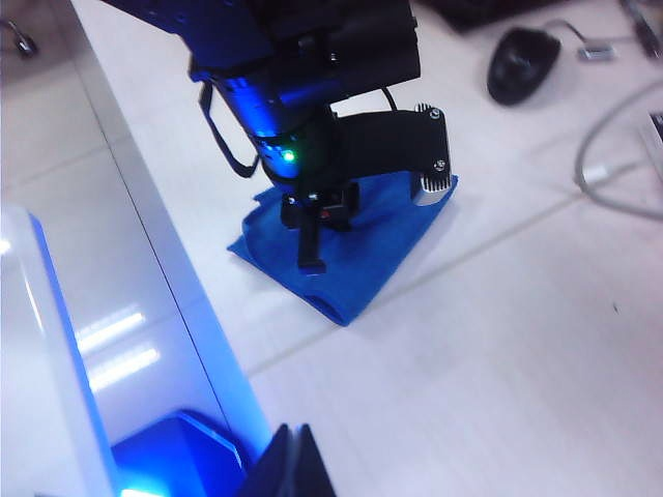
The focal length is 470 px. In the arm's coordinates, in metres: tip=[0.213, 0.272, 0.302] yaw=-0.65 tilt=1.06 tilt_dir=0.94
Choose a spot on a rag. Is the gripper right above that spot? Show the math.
Rag: pixel (363, 259)
Spot straight below the gripper: (334, 489)
Gap right in the image ~ 0.020 m
Gap up in the image ~ 0.174 m
Image right, in the arm's axes = (cos(yaw), sin(yaw)) = (cos(-0.65), sin(-0.65)) = (0.796, -0.605)
Image up, in the arm's axes = (-sin(yaw), cos(yaw)) = (0.605, 0.796)
Move = gap right * image right + gap up * image up = 0.020 * (0.796, -0.605) + 0.174 * (0.605, 0.796) = (0.121, 0.126) m
Goal = tip + move = (0.213, 0.272) + (0.121, 0.126) = (0.334, 0.398) m
Length of the move = sqrt(0.121**2 + 0.126**2) = 0.175 m
Lined up (within 0.02 m)? 0.175 >= 0.02, so no
